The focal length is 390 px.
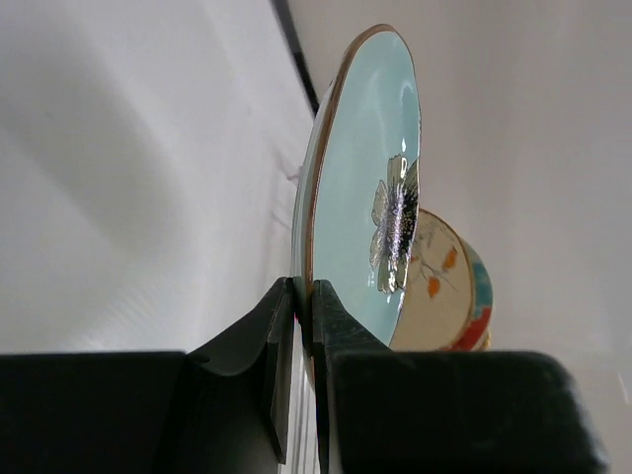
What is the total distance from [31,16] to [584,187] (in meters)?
0.715

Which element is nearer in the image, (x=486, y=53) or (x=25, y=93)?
(x=25, y=93)

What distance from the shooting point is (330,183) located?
0.161m

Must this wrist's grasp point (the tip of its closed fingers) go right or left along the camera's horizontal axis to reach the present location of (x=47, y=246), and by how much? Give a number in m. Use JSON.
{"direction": "left", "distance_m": 0.139}

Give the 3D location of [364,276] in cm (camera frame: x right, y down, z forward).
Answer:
(2.4, 1.7, 20.2)

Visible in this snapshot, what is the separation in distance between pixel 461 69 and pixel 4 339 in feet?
1.848

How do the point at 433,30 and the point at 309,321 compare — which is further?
the point at 433,30

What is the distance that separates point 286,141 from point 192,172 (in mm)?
196

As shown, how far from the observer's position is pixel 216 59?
0.359m

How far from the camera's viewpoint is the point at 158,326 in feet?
0.892

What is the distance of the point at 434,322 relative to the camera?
0.444 m

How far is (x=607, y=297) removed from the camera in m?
0.794

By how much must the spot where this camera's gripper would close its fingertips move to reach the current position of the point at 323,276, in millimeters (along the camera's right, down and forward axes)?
(8, -1, 18)

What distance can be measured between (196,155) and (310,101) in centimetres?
30.1

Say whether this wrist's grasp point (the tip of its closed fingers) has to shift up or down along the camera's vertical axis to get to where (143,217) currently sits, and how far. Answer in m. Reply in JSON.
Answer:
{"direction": "up", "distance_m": 0.033}

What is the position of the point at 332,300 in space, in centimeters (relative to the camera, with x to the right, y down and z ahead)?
(0.4, 1.7, 11.6)

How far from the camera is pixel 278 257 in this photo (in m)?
0.443

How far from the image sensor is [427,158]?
24.97 inches

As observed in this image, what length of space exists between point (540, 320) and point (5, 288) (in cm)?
98.2

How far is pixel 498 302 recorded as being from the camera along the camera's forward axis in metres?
0.869

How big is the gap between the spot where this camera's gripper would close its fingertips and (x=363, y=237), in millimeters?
57

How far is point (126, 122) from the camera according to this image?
0.257m

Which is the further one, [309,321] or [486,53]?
[486,53]

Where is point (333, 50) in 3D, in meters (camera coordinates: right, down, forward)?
(0.020, -0.269, 0.539)

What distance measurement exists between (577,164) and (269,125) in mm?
481

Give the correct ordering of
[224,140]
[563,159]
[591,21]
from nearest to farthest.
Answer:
1. [224,140]
2. [591,21]
3. [563,159]

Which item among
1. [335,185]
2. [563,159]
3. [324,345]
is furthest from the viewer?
[563,159]
